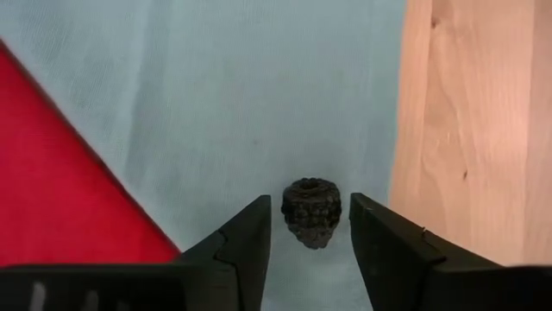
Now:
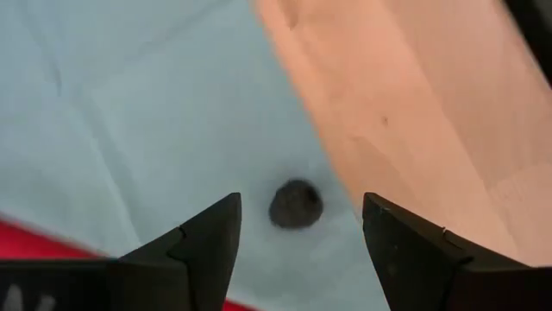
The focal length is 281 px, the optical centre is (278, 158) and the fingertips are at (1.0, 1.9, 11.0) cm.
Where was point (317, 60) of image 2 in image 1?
[436, 74]
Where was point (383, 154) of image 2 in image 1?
[443, 206]
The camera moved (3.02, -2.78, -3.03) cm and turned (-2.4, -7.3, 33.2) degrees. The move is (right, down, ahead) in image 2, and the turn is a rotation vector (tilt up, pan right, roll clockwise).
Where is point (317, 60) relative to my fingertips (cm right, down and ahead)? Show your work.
In image 1: (436, 74)
Lens distortion: small
With the camera's turn undone = (436, 74) rotated by (2.4, 7.3, -33.2) degrees = (404, -35)
Disparity in y = -35 − 60 = -95 px
Pixels from centre = -35 − 158 = -193 px
Depth = (focal length × move down − pixels from centre × move ahead) ÷ disparity = (281 × (-2.78) − (-193) × (-3.03)) ÷ (-95) = (-781.18 − 584.79) ÷ (-95) = -1365.97 ÷ (-95) = 14.4 cm
Right of the camera = (x − centre x) × depth ÷ focal length = (317 − 278) × 14.4 ÷ 281 = 2.0 cm
Down from the camera = (y − centre y) × depth ÷ focal length = (60 − 158) × 14.4 ÷ 281 = -5.0 cm
Offset = (right, down, depth) − fingertips = (2.0, -5.0, 14.4) − (1.0, 1.9, 11.0) = (1.0, -6.9, 3.4) cm
Between the fingers? no
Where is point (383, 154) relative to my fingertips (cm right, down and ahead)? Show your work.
In image 1: (443, 206)
Lens distortion: small
With the camera's turn undone = (443, 206) rotated by (2.4, 7.3, -33.2) degrees = (490, 81)
Disparity in x = 490 − 383 = 107 px
Pixels from centre = 490 − 278 = 212 px
Depth = (focal length × move right − pixels from centre × move ahead) ÷ disparity = (281 × 3.02 − 212 × (-3.03)) ÷ 107 = (848.62 − (-642.36)) ÷ 107 = 1490.98 ÷ 107 = 13.9 cm
Right of the camera = (x − centre x) × depth ÷ focal length = (383 − 278) × 13.9 ÷ 281 = 5.2 cm
Down from the camera = (y − centre y) × depth ÷ focal length = (154 − 158) × 13.9 ÷ 281 = -0.2 cm
Offset = (right, down, depth) − fingertips = (5.2, -0.2, 13.9) − (1.0, 1.9, 11.0) = (4.2, -2.1, 2.9) cm
Between the fingers? no
